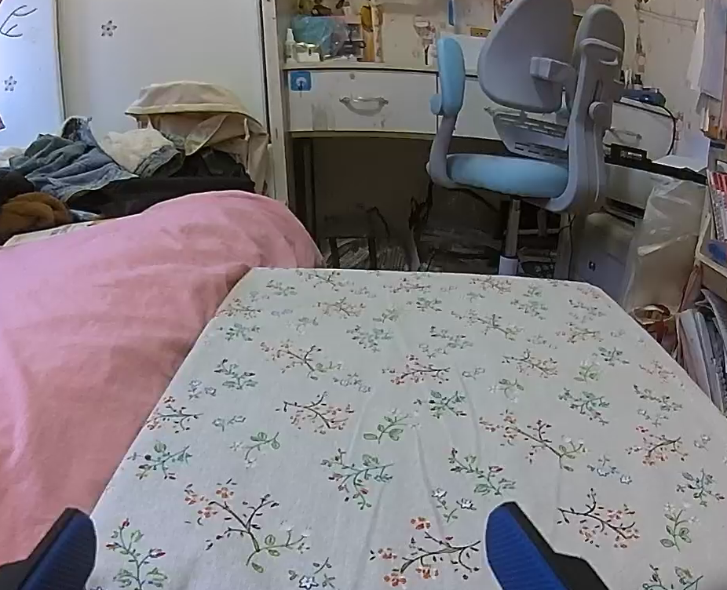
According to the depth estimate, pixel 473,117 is 125 cm from the camera.
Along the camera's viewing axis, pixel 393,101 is 130 cm out.
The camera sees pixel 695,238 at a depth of 98 cm.
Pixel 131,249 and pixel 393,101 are 97 cm apart.
